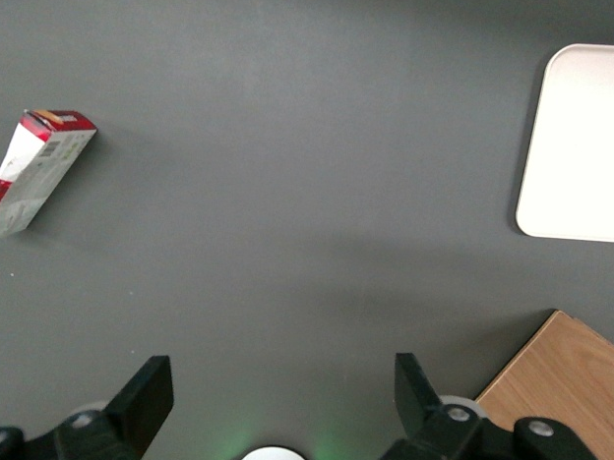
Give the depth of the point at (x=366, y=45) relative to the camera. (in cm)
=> 53.1 cm
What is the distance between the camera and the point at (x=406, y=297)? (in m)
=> 0.614 m
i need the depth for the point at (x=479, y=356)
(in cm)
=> 63.3 cm
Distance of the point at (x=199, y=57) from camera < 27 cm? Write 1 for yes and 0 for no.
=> 0
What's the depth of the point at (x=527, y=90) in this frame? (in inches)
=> 21.1 in
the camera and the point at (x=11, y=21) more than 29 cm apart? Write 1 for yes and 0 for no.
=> 1
